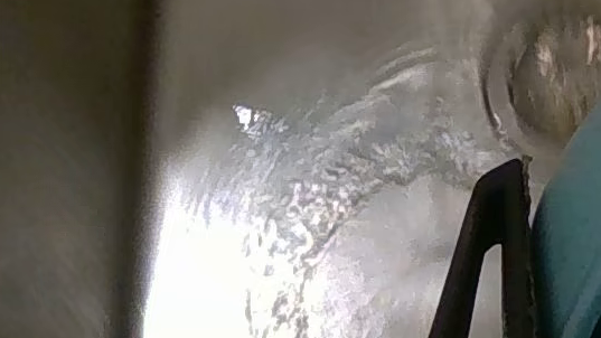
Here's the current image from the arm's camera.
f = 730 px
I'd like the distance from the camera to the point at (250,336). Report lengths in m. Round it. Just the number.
0.43
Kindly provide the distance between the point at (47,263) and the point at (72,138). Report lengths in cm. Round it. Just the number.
5
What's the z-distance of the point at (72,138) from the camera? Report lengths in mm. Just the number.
300
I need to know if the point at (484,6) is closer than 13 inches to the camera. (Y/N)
N.
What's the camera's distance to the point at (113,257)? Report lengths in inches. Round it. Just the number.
15
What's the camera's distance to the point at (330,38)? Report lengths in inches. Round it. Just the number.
16
